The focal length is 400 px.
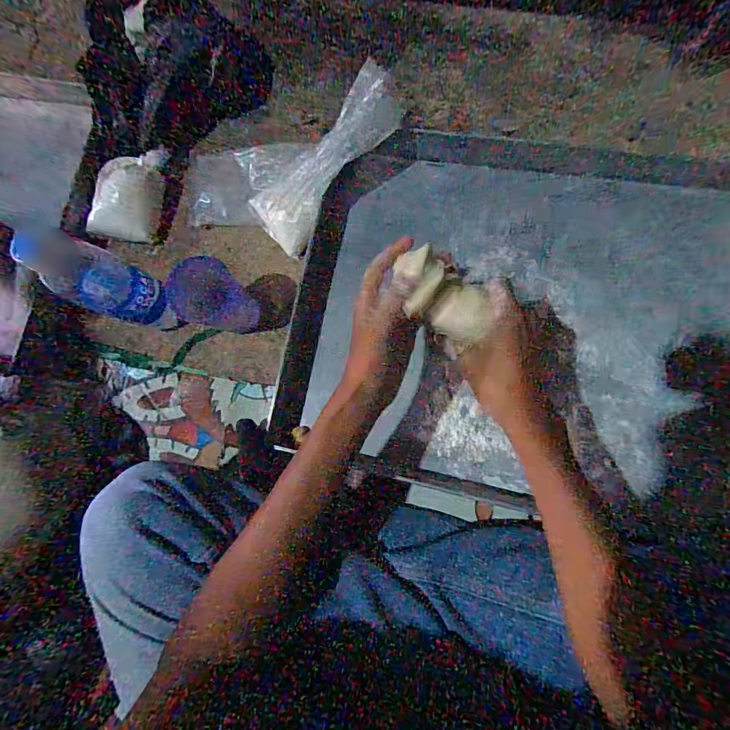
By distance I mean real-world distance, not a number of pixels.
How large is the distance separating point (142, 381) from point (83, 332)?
91mm

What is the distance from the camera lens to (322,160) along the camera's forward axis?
478mm

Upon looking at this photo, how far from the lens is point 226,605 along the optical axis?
0.356 metres

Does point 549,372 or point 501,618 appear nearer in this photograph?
point 501,618

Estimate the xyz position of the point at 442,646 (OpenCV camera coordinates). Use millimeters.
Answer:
(72, 263, 379)

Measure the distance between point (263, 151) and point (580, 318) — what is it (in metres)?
0.453

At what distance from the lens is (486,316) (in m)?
0.517

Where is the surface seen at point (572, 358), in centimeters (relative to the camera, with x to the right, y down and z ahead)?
(24.7, -0.8, 48.0)

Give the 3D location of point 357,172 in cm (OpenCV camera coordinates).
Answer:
(-0.9, -22.9, 48.2)

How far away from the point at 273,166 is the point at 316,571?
481 millimetres

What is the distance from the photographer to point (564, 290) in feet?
1.575

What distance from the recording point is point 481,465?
47.2 centimetres

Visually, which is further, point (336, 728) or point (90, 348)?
point (90, 348)

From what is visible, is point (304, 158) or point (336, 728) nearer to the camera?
point (336, 728)

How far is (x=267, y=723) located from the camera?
0.338 m

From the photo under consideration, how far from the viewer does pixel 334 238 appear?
0.502 metres

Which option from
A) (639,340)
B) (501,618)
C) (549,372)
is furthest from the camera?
(549,372)

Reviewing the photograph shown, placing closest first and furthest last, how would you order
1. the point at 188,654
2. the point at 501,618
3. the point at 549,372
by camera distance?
1. the point at 188,654
2. the point at 501,618
3. the point at 549,372

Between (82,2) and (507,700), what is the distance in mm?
864

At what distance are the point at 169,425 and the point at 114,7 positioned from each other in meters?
0.531

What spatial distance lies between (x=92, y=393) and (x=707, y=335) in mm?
710

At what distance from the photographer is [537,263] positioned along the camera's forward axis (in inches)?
19.22

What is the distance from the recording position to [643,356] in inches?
17.49
